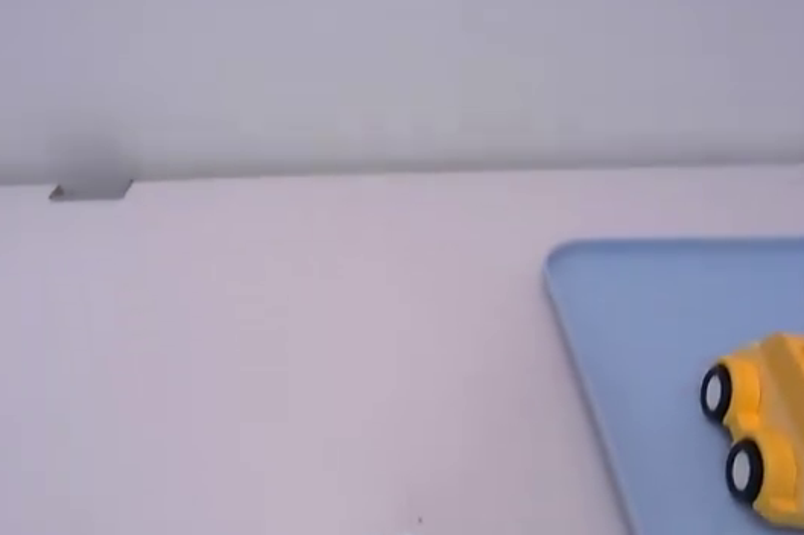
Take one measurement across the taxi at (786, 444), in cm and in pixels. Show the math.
True span: about 8.4 cm
Edges: (786, 335), (786, 526)
Span in pixels = 526 - 335 = 191 px
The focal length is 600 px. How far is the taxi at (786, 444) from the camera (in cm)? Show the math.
Depth = focal length * true span / span in pixels = 600 * 8.4 / 191 = 26.4 cm
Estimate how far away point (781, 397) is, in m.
0.265
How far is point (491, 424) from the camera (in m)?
0.308
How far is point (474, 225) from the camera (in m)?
0.454
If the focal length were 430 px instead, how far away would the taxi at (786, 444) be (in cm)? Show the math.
Depth = focal length * true span / span in pixels = 430 * 8.4 / 191 = 18.9 cm
